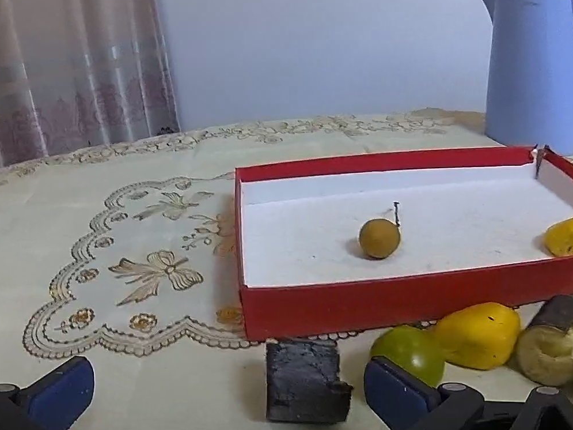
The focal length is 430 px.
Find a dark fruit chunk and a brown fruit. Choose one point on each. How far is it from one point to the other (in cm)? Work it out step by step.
Dark fruit chunk: at (306, 390), depth ≈ 16.0 cm
Brown fruit: at (379, 236), depth ≈ 26.5 cm
Gap in the image plane ≈ 9.2 cm
Depth gap = 26.5 − 16.0 = 10.5 cm
Distance = √(gap in the image plane² + depth gap²) = √(9.2² + 10.5²) = 14.0 cm
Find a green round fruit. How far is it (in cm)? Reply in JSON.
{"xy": [411, 348], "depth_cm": 16.6}
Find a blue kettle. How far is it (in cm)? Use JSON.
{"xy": [539, 101], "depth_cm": 42.5}
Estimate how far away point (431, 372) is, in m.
0.16
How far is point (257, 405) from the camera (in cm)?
18.7
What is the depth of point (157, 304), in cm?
26.5
